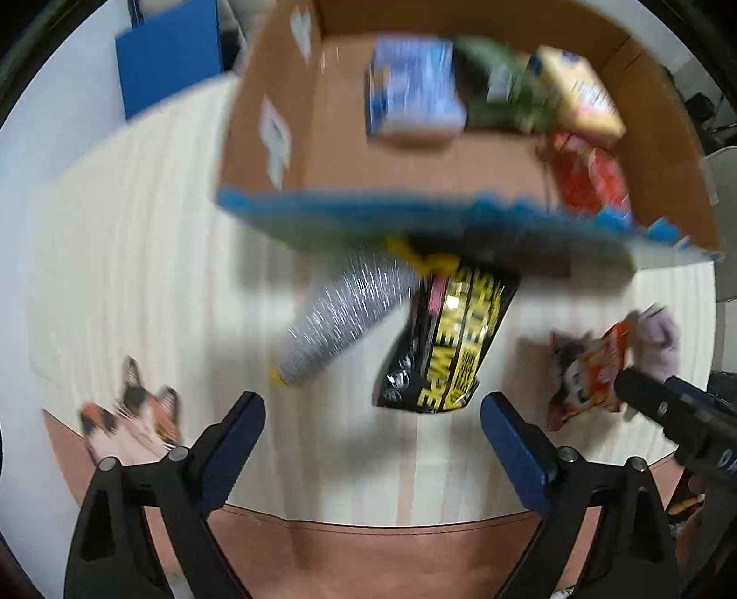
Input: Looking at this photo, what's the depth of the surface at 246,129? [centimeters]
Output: It's about 11 centimeters away.
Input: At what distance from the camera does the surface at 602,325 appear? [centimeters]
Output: 18 centimeters, roughly.
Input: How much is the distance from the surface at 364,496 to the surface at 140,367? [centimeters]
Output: Looks like 23 centimeters.
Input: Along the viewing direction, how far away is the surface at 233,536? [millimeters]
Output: Estimated at 189 millimeters.
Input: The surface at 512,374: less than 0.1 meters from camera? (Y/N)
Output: N.
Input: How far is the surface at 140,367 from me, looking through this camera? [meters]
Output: Roughly 0.20 meters from the viewpoint.
